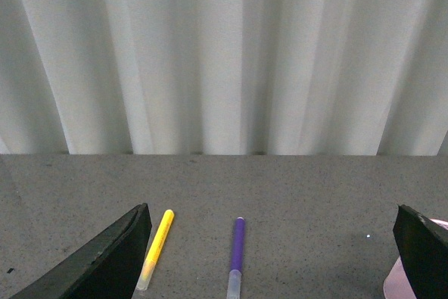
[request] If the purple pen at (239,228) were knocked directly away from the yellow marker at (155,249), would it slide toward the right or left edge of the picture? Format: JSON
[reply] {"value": "right"}
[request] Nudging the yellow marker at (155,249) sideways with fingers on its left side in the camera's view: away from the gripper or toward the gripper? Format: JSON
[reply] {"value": "toward the gripper"}
